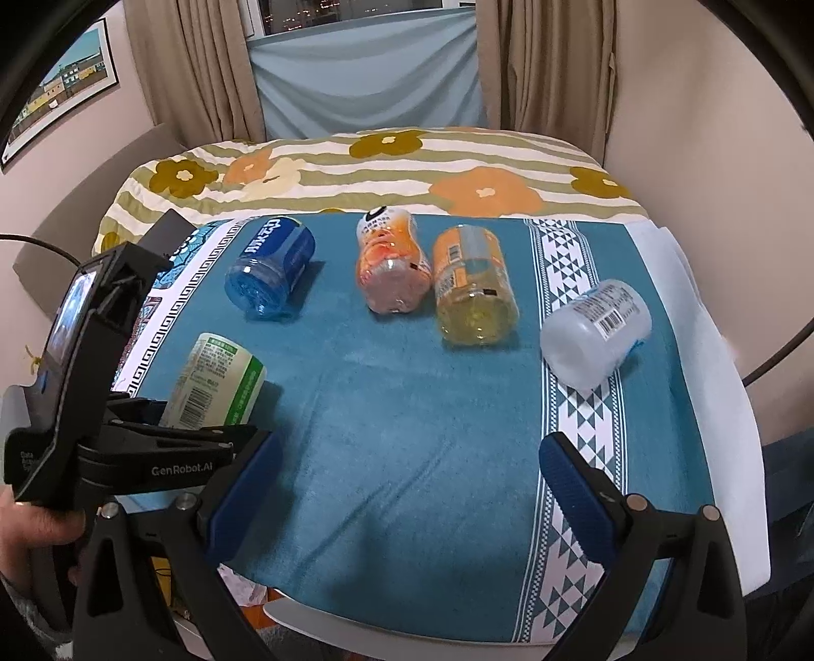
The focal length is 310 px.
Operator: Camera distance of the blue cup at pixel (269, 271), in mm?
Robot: 241 mm.
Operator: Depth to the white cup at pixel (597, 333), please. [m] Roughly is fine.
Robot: 0.17 m.
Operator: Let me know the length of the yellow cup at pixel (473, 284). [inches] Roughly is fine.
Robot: 4 in.
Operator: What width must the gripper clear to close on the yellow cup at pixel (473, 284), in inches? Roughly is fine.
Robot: 2 in.
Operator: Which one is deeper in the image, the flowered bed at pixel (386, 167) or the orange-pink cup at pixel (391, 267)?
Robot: The flowered bed.
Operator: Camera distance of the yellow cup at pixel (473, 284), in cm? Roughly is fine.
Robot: 20 cm.
